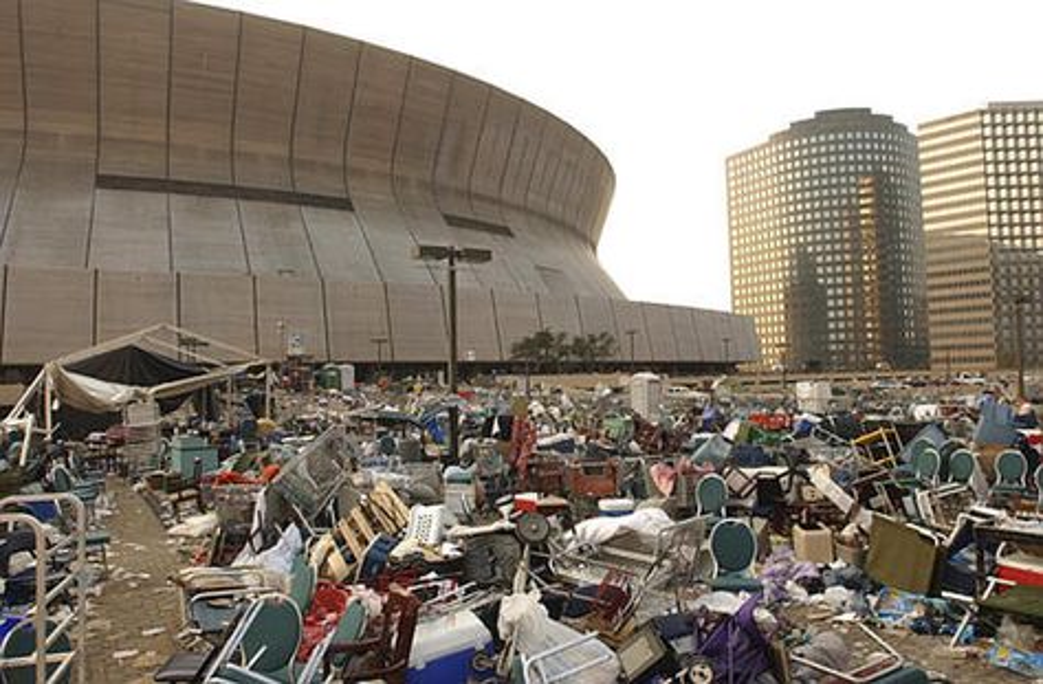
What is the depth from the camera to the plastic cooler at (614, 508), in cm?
793.0
